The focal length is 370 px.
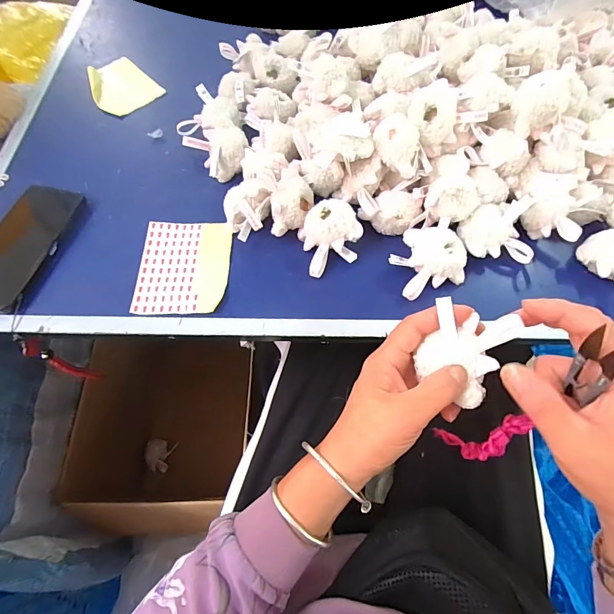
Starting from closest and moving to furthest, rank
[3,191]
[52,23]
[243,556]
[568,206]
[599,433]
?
[599,433]
[243,556]
[568,206]
[3,191]
[52,23]

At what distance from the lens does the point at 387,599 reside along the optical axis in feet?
0.979

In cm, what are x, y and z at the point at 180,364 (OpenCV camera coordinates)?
(-29.2, 13.4, 85.3)

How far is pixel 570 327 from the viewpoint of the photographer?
0.236 metres

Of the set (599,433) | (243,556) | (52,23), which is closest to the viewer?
(599,433)

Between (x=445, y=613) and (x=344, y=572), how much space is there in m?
0.087

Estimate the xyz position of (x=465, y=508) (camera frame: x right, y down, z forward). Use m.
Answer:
(0.172, 0.218, 0.399)

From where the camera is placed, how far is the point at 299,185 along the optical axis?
0.410 metres

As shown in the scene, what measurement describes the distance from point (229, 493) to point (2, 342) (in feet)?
1.140

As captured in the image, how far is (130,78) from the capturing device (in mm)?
560

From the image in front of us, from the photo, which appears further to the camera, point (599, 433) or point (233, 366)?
point (233, 366)

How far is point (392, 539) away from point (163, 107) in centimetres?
60.9

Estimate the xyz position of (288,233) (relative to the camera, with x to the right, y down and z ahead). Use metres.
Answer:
(-0.021, -0.086, 0.429)

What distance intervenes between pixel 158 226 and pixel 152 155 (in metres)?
0.127

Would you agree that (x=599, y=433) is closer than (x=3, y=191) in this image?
Yes

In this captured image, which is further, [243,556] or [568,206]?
[568,206]

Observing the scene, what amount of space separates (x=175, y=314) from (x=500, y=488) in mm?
397

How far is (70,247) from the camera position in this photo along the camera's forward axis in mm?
433

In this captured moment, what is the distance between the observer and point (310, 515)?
0.279 metres

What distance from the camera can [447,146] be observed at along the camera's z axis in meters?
0.419

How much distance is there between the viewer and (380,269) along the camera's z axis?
40.3cm

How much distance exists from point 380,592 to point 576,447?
0.196 m

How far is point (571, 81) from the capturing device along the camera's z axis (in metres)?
0.384
